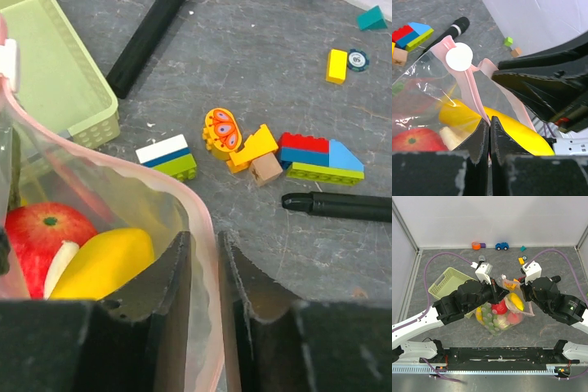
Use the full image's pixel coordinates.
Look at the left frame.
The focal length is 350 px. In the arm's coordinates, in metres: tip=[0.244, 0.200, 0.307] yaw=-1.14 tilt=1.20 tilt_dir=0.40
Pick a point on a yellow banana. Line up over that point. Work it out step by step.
Yellow banana: at (105, 261)
Spot straight below the gripper: (204, 236)
Offset right in the picture ≈ -0.050 m
Offset up in the picture ≈ -0.006 m
Picture right, in the arm's axes = (cos(yaw), sin(yaw)) = (cos(-1.14), sin(-1.14)) = (0.418, -0.909)
Picture up, in the arm's axes = (-sin(yaw), cos(yaw)) = (0.909, 0.418)
Move = offset right × picture right + offset up × picture up = -0.050 × (0.418, -0.909) + (-0.006) × (0.909, 0.418) = (-0.026, 0.043) m
New position = tip + move = (0.244, 0.200) + (-0.026, 0.043) = (0.218, 0.243) m
Distance to move = √((-0.026)² + 0.043²) = 0.050 m
Lined up before the move (within 0.02 m)? 0.050 ≥ 0.02, so no
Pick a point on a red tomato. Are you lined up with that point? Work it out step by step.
Red tomato: at (47, 229)
Spot straight below the gripper: (204, 236)
Offset right in the picture ≈ -0.092 m
Offset up in the picture ≈ 0.018 m
Picture right, in the arm's axes = (cos(yaw), sin(yaw)) = (cos(-1.14), sin(-1.14)) = (0.418, -0.909)
Picture up, in the arm's axes = (-sin(yaw), cos(yaw)) = (0.909, 0.418)
Move = offset right × picture right + offset up × picture up = -0.092 × (0.418, -0.909) + 0.018 × (0.909, 0.418) = (-0.022, 0.091) m
New position = tip + move = (0.244, 0.200) + (-0.022, 0.091) = (0.222, 0.291) m
Distance to move = √((-0.022)² + 0.091²) = 0.094 m
Lined up (within 0.02 m)? 0.094 ≥ 0.02, so no
